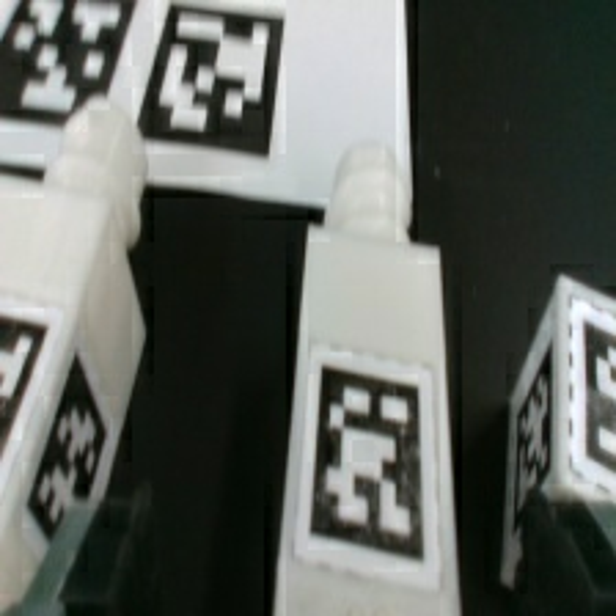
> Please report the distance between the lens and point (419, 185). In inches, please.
About 6 inches.
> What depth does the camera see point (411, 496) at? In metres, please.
About 0.08 metres.
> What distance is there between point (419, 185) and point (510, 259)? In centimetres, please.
About 3 centimetres.
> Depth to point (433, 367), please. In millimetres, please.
About 89 millimetres.
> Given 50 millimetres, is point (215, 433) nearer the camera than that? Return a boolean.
False
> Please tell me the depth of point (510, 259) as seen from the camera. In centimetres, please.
About 14 centimetres.
